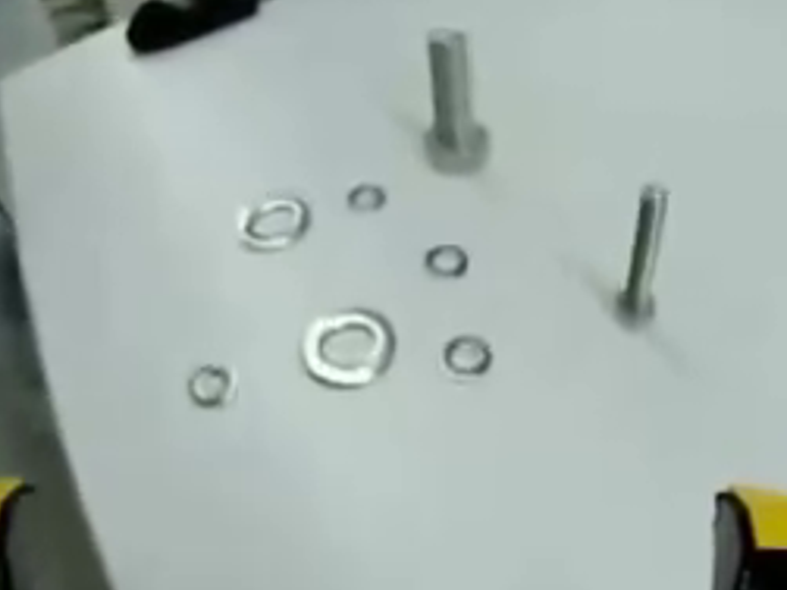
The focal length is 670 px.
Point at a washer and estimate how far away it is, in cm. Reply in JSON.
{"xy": [352, 343], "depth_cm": 25.0}
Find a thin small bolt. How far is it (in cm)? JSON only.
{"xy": [638, 302], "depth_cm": 22.7}
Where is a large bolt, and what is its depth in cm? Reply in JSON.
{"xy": [456, 145], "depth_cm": 31.3}
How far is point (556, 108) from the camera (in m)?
0.346
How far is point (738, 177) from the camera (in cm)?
28.0
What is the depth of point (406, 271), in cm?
27.4
